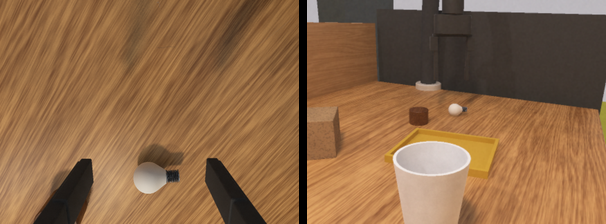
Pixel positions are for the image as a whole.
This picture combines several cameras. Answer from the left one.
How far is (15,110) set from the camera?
198 mm

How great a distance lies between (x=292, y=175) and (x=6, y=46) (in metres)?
0.336

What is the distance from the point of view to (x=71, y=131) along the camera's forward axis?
205 mm

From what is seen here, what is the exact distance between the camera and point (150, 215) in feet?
0.774

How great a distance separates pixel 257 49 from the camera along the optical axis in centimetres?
18.6

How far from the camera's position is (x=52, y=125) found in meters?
0.203

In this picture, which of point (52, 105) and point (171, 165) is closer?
point (52, 105)

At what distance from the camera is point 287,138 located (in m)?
0.212

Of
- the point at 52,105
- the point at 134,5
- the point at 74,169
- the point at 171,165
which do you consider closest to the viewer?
the point at 74,169

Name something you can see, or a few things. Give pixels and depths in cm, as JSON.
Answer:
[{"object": "bulb", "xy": [153, 177], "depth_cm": 18.9}]

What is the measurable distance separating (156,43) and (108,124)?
0.096 meters

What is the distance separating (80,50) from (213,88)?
0.137m

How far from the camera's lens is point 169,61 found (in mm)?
188

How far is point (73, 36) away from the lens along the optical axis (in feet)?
0.592

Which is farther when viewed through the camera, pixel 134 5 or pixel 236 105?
pixel 236 105

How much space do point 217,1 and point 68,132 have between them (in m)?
0.196

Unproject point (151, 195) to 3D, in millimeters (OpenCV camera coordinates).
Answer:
(3, 100, 228)

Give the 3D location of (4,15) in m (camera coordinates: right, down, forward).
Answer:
(-0.133, -0.088, 0.175)
